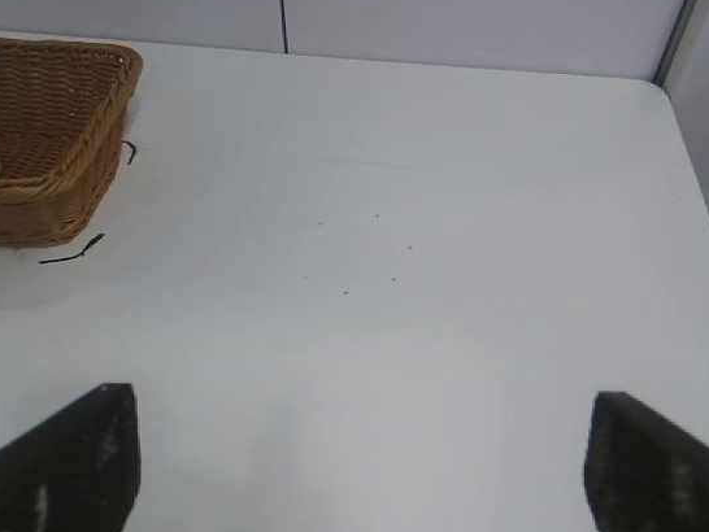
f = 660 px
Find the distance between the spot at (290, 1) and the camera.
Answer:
Maybe 663 mm.
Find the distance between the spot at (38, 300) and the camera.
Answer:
Maybe 459 mm.
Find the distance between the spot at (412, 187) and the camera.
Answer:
Maybe 553 mm.
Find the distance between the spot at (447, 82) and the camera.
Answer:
Maybe 673 mm.
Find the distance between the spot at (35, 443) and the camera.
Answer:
Maybe 94 mm.
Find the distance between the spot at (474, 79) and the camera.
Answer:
Maybe 676 mm.
